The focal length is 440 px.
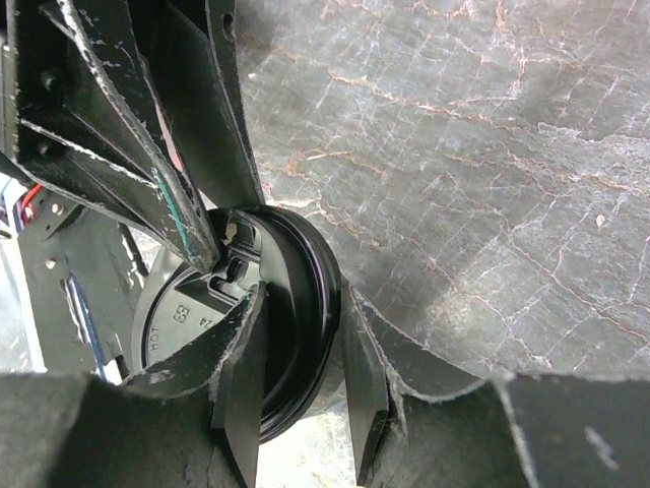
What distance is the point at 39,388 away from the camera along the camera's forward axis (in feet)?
0.107

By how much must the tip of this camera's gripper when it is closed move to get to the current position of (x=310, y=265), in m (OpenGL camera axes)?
(0.001, 0.010, 0.000)

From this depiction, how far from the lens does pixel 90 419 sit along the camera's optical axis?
0.033 meters

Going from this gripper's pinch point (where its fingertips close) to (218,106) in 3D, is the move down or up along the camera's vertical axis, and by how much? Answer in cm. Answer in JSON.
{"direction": "up", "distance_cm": 6.9}

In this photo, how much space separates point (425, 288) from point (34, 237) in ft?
1.267

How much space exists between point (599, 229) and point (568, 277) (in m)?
0.026

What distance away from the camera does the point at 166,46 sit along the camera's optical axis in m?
0.162

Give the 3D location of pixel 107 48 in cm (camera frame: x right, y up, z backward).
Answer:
(-6.1, 5.5, -12.1)

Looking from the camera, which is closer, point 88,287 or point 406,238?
point 406,238

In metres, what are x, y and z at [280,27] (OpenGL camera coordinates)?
(-0.036, 0.176, -0.355)

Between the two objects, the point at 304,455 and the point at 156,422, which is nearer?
the point at 156,422

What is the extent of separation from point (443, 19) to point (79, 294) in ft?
1.126

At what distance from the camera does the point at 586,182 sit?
0.692 ft

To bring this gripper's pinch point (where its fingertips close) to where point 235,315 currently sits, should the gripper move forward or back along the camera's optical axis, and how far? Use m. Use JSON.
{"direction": "back", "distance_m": 0.038}

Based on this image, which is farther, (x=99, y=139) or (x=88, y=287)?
(x=88, y=287)

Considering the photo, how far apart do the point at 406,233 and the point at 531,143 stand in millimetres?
78

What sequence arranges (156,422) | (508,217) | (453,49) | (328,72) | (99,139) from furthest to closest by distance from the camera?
(328,72)
(453,49)
(508,217)
(99,139)
(156,422)

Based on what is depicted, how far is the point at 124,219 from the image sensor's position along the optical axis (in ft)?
0.536

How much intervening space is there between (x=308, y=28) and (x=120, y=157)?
0.788ft

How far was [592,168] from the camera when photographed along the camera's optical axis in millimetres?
212

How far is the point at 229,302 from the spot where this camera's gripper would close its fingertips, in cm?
3.1

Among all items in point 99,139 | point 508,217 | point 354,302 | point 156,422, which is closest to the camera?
point 156,422

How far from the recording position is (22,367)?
1.183 feet

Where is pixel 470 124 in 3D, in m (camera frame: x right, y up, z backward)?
(0.082, 0.067, -0.249)

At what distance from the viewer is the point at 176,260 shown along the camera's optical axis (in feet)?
0.578

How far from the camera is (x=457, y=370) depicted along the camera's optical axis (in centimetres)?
8.0

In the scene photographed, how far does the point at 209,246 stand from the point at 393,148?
148 mm
